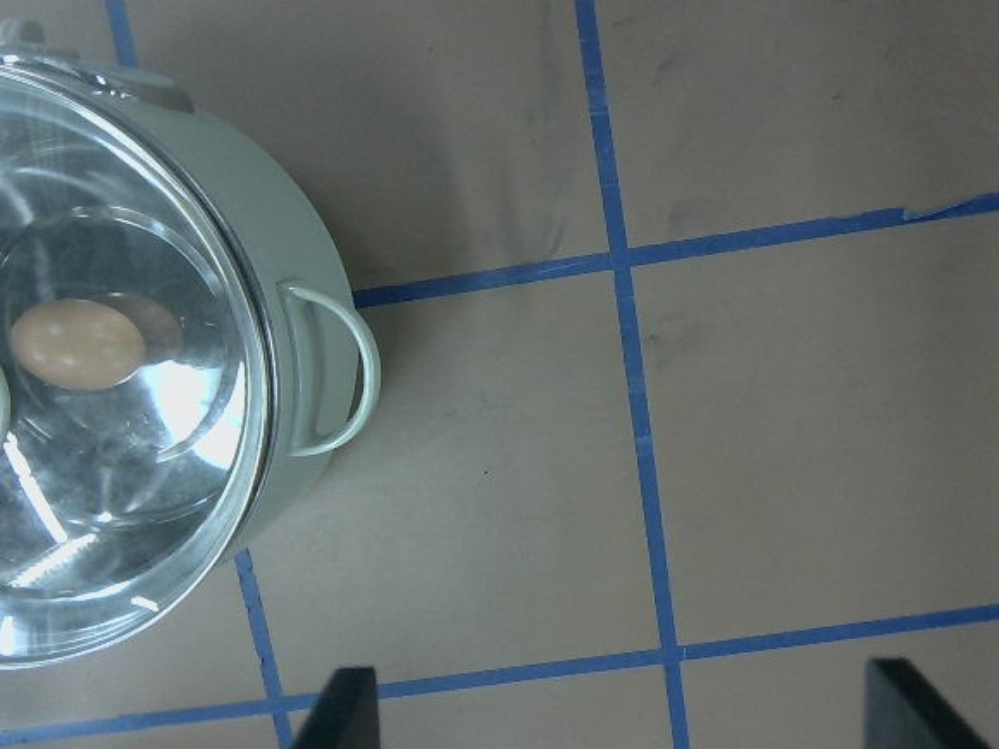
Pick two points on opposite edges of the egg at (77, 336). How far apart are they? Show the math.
Real size ≈ 4.3 cm
Edges: (77, 300), (77, 389)
Apparent size = 389 - 300 = 89 px
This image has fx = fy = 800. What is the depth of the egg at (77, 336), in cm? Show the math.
Distance = focal length * real size / apparent size = 800 * 4.3 / 89 = 38.7 cm
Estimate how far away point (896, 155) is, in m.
0.42
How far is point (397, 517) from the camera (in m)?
0.46
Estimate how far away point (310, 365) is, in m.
0.34
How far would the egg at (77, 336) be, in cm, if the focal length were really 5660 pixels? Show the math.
Distance = focal length * real size / apparent size = 5660 * 4.3 / 89 = 273.5 cm
